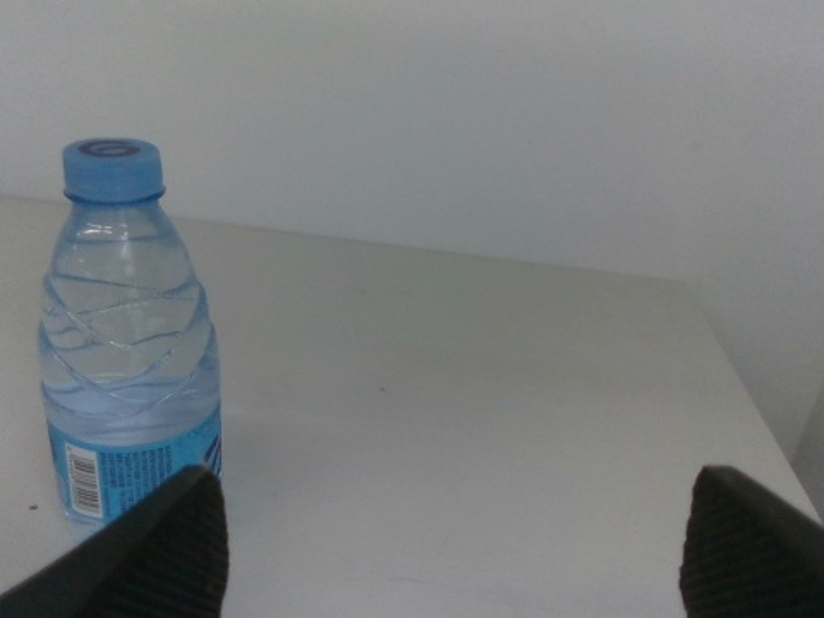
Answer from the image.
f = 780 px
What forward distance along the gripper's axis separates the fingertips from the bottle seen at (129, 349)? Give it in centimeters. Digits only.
15.5

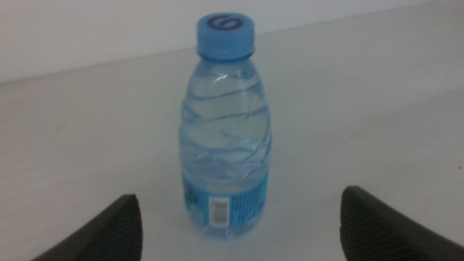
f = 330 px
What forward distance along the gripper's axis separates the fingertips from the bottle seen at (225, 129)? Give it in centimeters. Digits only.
8.9

